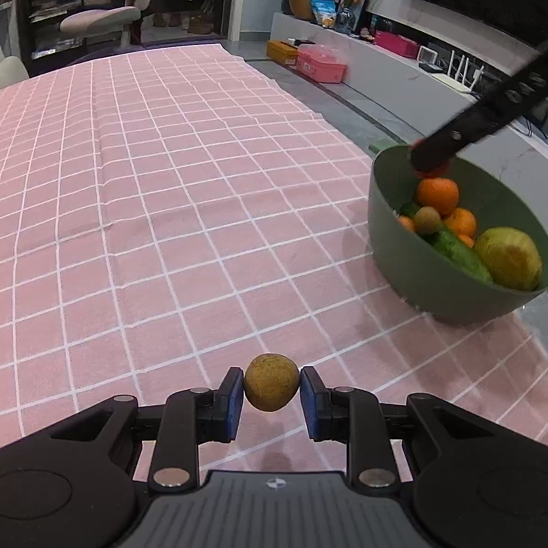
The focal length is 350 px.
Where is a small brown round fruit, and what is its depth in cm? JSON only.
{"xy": [428, 221], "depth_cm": 27.5}
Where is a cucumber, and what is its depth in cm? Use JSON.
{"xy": [444, 240], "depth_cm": 27.2}
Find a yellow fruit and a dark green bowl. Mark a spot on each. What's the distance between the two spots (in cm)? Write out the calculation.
Yellow fruit: pixel (272, 376), depth ≈ 13.9 cm
Dark green bowl: pixel (418, 272), depth ≈ 24.5 cm
Difference in the image plane ≈ 11.7 cm
Depth difference = 24.5 − 13.9 = 10.6 cm
Straight-line distance = √(difference in the image plane² + depth difference²) = √(11.7² + 10.6²) = 15.8 cm
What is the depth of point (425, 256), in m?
0.229
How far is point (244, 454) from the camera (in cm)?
20.1
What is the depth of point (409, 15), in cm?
147.9
